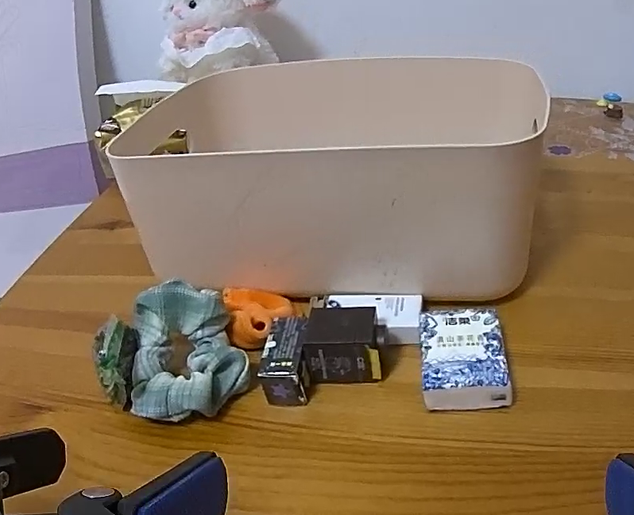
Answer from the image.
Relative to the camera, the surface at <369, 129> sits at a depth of 0.52 metres.
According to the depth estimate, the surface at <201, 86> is 0.52 metres from the camera.
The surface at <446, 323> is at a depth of 0.33 metres.
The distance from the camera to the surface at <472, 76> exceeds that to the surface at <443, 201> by 0.14 metres.
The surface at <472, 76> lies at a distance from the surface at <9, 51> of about 0.70 metres.
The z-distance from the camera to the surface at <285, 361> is 0.33 metres.
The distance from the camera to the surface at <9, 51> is 0.78 metres.
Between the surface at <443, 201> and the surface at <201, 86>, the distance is 0.29 metres.
